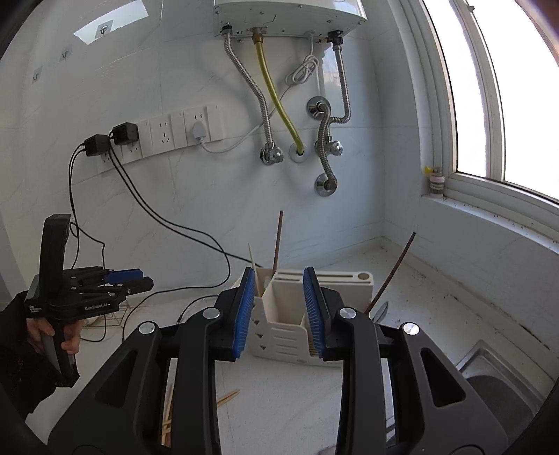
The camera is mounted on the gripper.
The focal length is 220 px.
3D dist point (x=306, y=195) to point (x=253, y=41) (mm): 436
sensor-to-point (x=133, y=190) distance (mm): 441
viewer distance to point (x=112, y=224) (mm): 447
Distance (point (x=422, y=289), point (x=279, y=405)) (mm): 438
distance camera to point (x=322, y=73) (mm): 466
